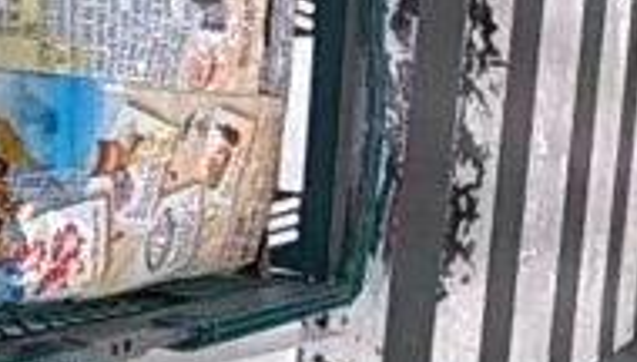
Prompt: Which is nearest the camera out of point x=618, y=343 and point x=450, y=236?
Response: Point x=450, y=236

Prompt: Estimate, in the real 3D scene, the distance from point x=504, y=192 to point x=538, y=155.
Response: 0.40 meters

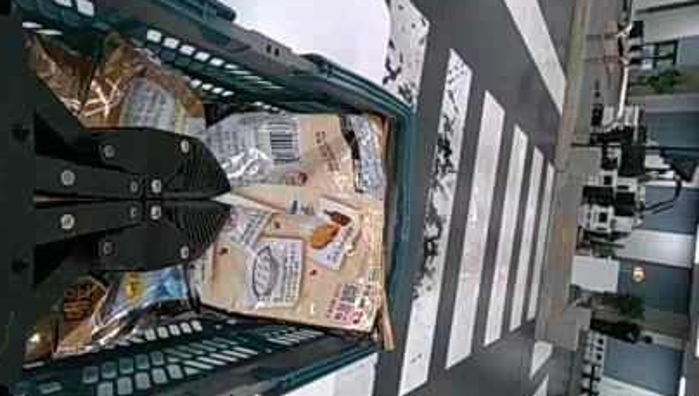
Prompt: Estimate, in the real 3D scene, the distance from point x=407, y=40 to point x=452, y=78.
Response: 0.59 meters

